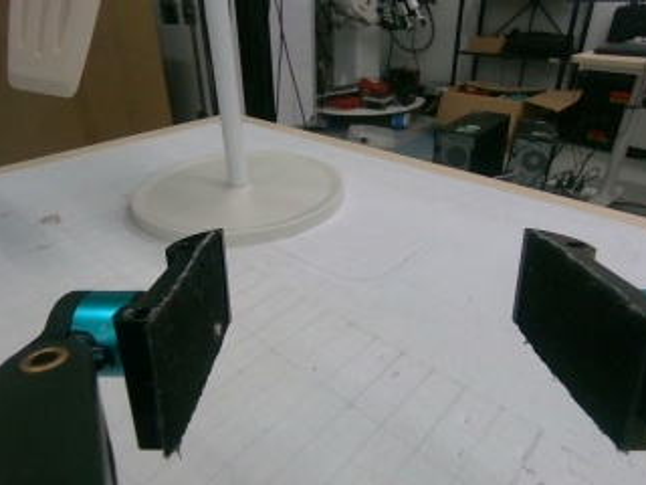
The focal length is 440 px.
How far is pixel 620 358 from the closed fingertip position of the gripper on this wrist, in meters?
0.058

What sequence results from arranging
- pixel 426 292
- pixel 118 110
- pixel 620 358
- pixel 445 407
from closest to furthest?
pixel 620 358, pixel 445 407, pixel 426 292, pixel 118 110

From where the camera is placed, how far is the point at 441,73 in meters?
3.248

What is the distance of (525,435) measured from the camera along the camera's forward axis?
0.204 m

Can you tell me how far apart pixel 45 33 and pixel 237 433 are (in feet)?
0.823

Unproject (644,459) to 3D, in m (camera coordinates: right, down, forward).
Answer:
(0.143, 0.096, 0.192)

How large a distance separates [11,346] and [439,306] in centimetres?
26.6

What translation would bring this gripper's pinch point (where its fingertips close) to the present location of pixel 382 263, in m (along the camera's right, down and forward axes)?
(0.036, 0.010, 0.221)

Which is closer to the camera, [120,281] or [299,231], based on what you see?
[120,281]

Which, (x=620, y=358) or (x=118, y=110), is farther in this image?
(x=118, y=110)

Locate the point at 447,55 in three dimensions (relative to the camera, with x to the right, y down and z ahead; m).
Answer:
(0.905, -1.361, 3.173)

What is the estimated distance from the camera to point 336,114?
2.804 meters

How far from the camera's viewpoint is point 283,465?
7.63 inches

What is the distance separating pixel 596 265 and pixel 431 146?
2.692 metres

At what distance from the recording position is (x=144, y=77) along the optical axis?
179.7 cm

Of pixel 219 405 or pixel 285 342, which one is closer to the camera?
pixel 219 405

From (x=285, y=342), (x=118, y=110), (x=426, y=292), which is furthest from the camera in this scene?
(x=118, y=110)

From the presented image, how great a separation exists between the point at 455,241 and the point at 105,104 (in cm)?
173.5

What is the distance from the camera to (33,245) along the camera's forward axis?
14.53 inches

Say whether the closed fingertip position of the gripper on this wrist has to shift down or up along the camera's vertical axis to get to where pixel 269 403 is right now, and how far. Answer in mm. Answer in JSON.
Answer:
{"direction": "down", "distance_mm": 75}

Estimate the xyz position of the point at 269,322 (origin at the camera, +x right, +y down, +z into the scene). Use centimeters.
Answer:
(-3.4, 5.0, 27.8)

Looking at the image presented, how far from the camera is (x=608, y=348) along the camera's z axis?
0.241 feet

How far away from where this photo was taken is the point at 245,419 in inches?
8.49

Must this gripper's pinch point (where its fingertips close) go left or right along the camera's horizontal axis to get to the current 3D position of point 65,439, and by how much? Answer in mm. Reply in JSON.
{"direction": "left", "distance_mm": 37}

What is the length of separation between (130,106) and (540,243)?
6.459ft

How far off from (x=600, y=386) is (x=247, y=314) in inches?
9.13

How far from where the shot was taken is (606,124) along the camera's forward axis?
8.271ft
